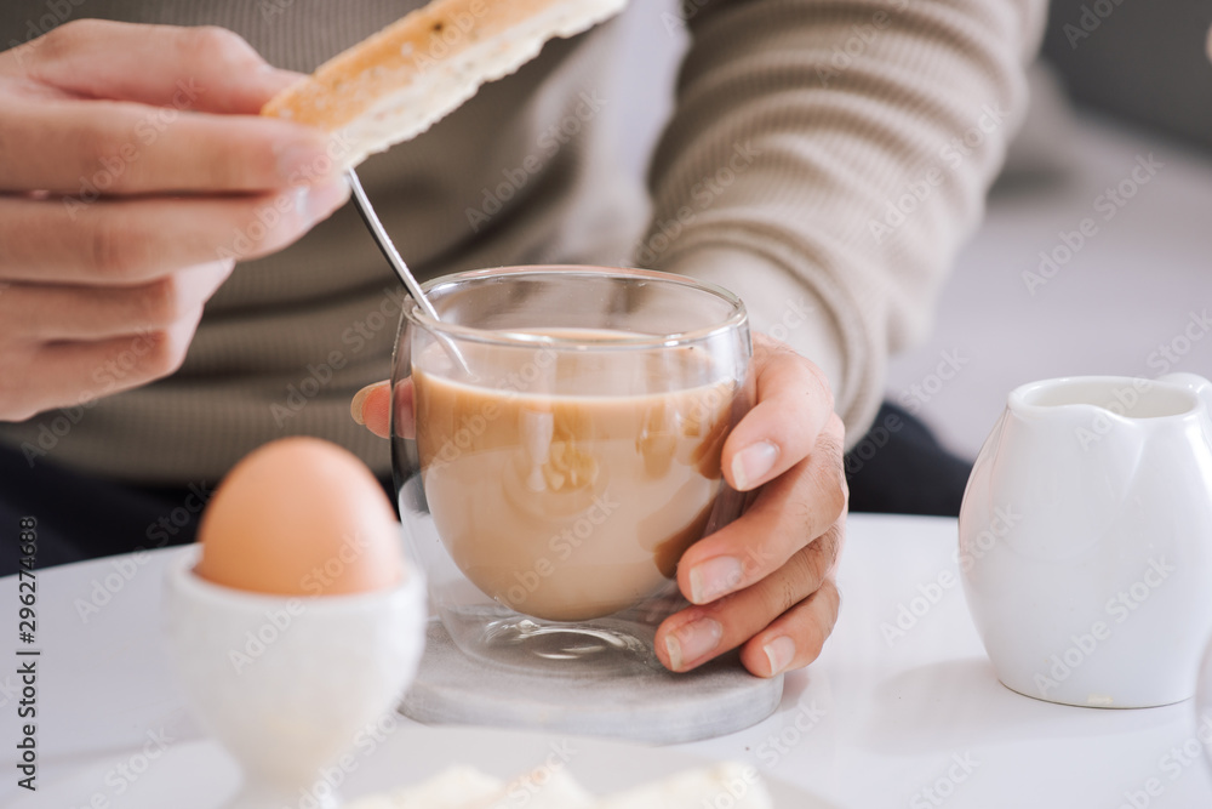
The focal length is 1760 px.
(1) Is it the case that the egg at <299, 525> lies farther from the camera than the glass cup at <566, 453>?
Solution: No
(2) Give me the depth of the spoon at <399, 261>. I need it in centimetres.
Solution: 46.7 centimetres
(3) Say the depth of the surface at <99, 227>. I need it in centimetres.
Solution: 43.6 centimetres
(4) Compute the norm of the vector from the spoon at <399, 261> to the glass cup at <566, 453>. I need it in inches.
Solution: 2.7 inches
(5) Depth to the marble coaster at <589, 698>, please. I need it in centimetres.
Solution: 46.9 centimetres
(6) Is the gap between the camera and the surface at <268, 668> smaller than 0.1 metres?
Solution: No
